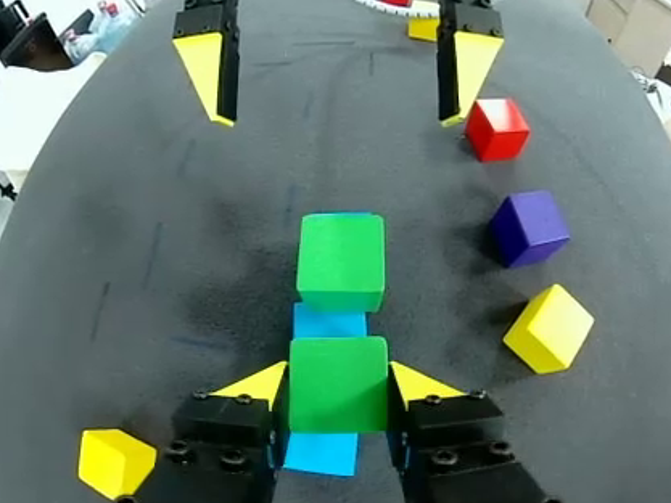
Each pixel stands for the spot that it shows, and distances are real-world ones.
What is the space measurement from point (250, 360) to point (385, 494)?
9.7 cm

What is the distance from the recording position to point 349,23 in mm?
292

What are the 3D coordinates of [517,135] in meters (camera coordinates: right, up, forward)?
(0.116, 0.073, 0.186)

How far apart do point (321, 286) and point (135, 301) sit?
134 millimetres

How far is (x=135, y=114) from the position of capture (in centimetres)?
25.5

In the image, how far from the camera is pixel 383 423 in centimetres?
9.3

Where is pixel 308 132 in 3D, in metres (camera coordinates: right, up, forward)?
(-0.019, 0.083, 0.227)

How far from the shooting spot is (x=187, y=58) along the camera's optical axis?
0.107m

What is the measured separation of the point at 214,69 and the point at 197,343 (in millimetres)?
137

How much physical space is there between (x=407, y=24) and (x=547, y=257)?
0.269 meters

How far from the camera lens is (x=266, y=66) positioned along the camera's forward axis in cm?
26.5

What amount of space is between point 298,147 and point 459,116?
131mm

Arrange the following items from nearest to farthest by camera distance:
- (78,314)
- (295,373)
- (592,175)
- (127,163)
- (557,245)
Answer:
(295,373), (557,245), (78,314), (592,175), (127,163)

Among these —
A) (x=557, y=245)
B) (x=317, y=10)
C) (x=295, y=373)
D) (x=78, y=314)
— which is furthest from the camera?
(x=317, y=10)

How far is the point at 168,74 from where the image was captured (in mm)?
277

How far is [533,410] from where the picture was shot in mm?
143

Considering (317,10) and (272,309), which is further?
(317,10)

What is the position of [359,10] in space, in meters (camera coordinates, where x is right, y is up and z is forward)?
(0.026, 0.266, 0.305)

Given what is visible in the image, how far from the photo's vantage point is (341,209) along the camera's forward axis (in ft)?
0.653

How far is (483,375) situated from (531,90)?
9.63 inches

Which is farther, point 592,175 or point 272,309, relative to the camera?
point 592,175

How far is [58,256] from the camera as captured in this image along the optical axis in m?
0.198

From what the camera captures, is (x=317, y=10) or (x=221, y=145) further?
(x=317, y=10)
